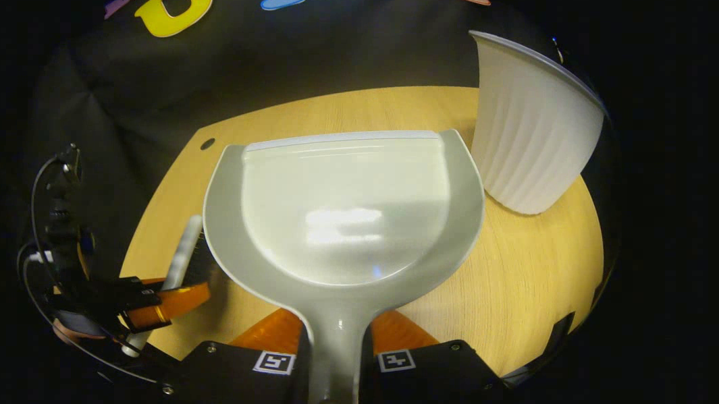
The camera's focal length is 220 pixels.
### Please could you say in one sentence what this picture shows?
The picture shows a gripper holding a pale dustpan above a wooden table, with a white bin to the right and a second gripper to the left.

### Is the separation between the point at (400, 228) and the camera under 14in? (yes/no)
yes

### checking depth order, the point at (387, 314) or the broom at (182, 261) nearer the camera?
the point at (387, 314)

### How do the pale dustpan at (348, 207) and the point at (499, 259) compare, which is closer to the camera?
the pale dustpan at (348, 207)

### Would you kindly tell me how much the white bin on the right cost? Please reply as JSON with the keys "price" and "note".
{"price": null, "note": "The price of the bin can't be told from the photo."}

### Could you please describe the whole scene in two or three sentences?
A gripper with orange fingers holds a pale dustpan over a light wooden table. A white ribbed bin stands at the right, and on the left another gripper with orange fingers holds a white brush-like object. The surroundings are dark, with a few colourful shapes visible along the top edge.

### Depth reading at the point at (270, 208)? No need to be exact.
approx. 6in

